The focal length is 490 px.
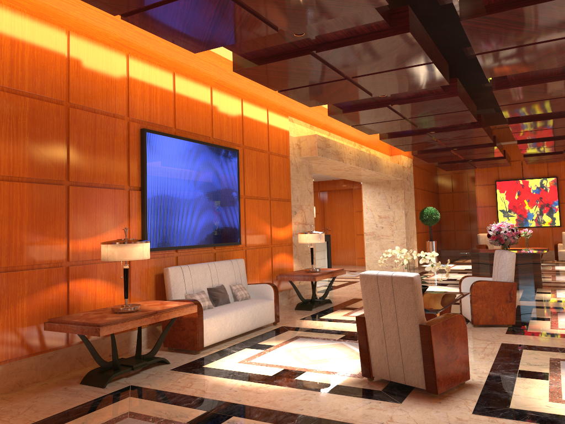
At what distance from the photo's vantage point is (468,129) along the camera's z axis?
10.1 meters

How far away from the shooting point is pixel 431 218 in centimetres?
1640

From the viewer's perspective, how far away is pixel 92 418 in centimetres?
360

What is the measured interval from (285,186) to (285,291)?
187 cm

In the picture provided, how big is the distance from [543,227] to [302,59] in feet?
48.2

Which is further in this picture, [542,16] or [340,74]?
[340,74]

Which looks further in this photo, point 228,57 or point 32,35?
point 228,57

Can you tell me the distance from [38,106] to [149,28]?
4.23 feet

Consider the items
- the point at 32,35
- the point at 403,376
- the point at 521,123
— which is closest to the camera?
the point at 403,376

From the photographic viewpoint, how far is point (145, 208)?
571 cm

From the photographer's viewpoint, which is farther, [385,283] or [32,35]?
[32,35]

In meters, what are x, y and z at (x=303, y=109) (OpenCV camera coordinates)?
(0.41, -1.66, 9.80)

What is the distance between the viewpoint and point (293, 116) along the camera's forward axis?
9.41 meters

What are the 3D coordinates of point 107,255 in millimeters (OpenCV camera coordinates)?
(-1615, 581, 4521)

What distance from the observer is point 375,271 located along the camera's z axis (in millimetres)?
4111

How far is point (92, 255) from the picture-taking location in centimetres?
508

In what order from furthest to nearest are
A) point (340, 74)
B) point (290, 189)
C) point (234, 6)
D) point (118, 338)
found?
point (290, 189)
point (340, 74)
point (118, 338)
point (234, 6)

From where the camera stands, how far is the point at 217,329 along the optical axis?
5.63 metres

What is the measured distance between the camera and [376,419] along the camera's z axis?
3.40 meters

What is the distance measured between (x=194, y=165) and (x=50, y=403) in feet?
11.2

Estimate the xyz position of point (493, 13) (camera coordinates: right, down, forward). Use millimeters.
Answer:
(1968, -1667, 4559)

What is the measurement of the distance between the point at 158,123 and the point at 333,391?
149 inches

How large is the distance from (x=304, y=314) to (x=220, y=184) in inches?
96.2
